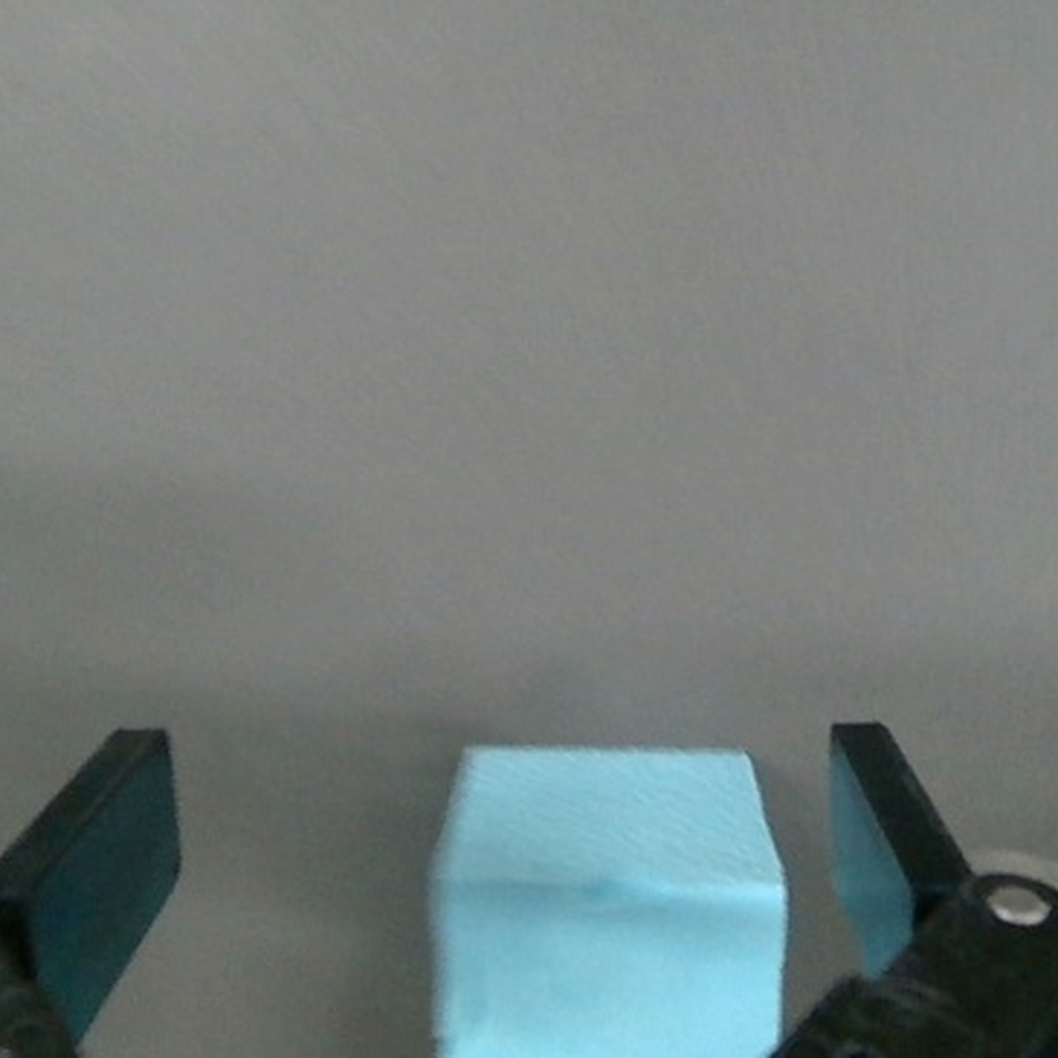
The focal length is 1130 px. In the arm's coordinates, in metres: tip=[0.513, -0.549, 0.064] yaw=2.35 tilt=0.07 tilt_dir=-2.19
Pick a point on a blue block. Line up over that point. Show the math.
Blue block: pixel (604, 902)
Going straight down, the gripper lands at: (533, 668)
Offset right in the image ≈ 0.014 m
Offset up in the image ≈ -0.025 m
Image right, in the arm's axes = (cos(yaw), sin(yaw)) = (cos(2.35), sin(2.35)) = (-0.703, 0.711)
Image up, in the arm's axes = (-sin(yaw), cos(yaw)) = (-0.711, -0.703)
Move = offset right * image right + offset up * image up = 0.014 * (-0.703, 0.711) + (-0.025) * (-0.711, -0.703) = (0.008, 0.028) m
Target = tip + move = (0.513, -0.549) + (0.008, 0.028) = (0.521, -0.521) m
Distance to move = sqrt(0.008^2 + 0.028^2) = 0.029 m
Already lined up (within 0.02 m)? 0.029 >= 0.02, so no
